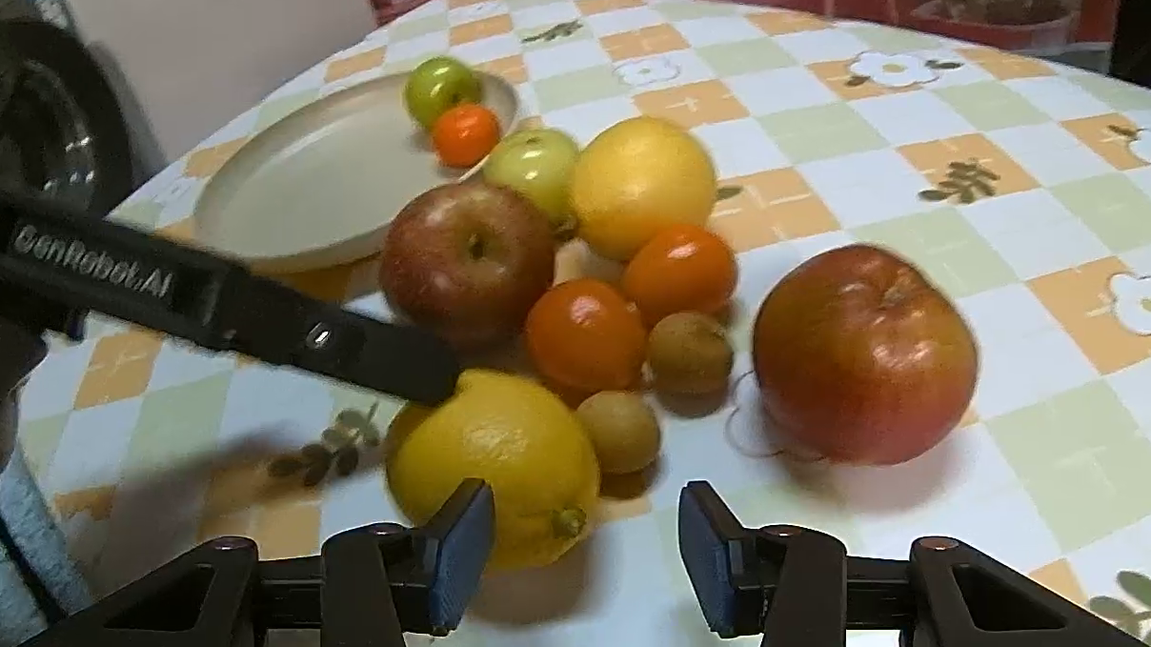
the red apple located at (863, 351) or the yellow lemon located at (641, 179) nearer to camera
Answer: The red apple
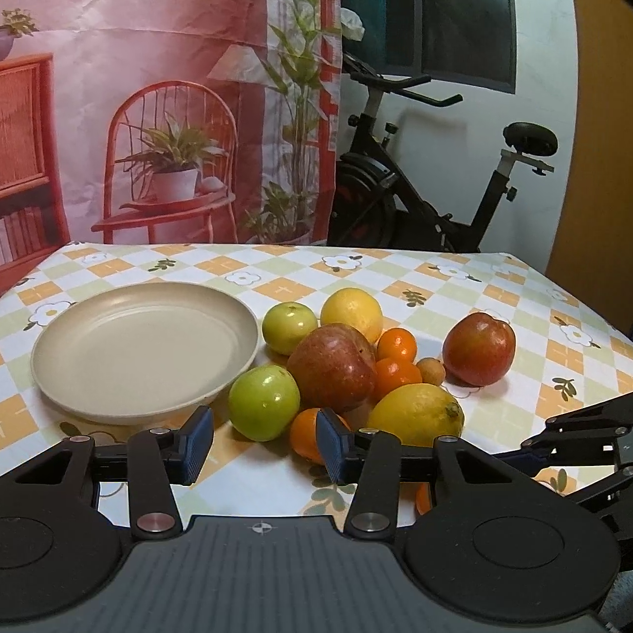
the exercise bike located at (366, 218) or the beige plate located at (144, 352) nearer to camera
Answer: The beige plate
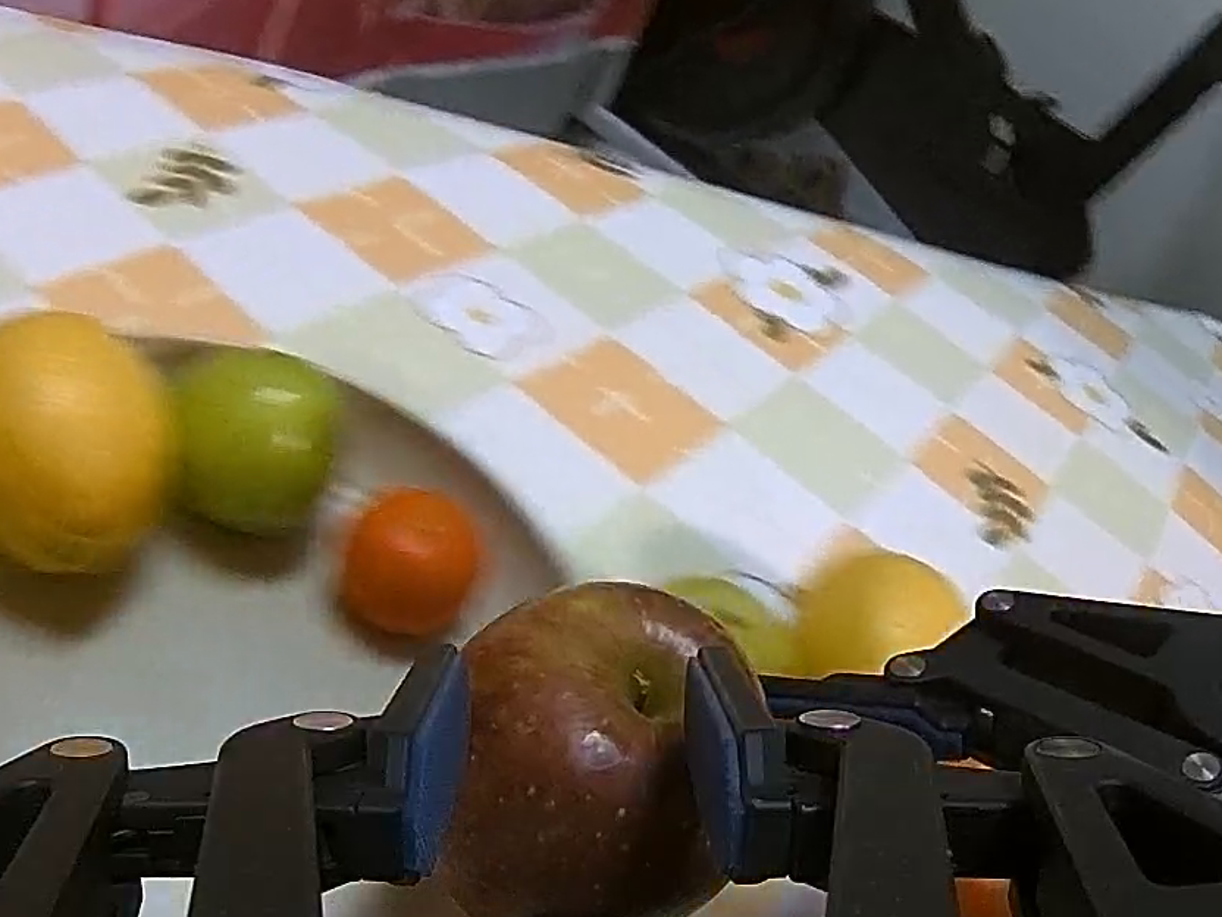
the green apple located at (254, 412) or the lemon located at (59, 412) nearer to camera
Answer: The lemon
